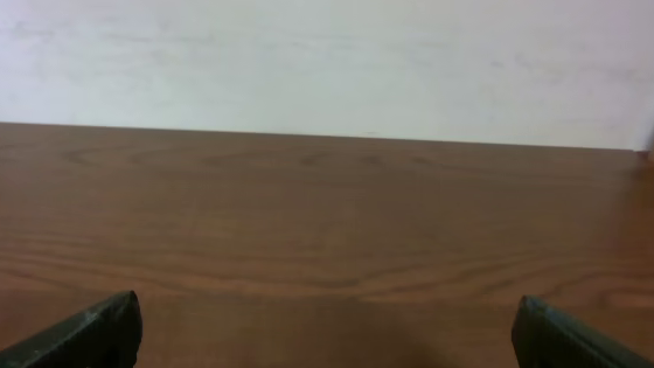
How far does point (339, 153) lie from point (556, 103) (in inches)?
13.80

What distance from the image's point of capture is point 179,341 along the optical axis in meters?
0.278

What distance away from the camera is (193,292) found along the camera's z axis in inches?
12.59

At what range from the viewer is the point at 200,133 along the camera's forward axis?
0.603m

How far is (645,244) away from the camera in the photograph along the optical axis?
0.406 meters

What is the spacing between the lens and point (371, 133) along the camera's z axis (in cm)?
61.5

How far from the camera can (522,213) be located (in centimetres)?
44.8

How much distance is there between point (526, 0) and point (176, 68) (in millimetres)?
507

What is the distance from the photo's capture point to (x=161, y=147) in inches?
21.71

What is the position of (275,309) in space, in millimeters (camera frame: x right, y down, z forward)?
(-42, 102, 309)

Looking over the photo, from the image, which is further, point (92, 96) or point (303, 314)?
point (92, 96)

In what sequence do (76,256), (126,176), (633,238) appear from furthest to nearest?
(126,176) → (633,238) → (76,256)

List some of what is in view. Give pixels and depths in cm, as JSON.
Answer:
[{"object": "pale wall", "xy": [331, 47], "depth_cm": 55.0}]

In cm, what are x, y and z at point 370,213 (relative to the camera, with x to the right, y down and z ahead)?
(5.0, 3.3, 43.3)

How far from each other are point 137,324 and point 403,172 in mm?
456

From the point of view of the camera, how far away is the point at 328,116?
0.600m

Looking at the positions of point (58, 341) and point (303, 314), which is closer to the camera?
point (58, 341)

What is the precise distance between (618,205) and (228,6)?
1.892ft
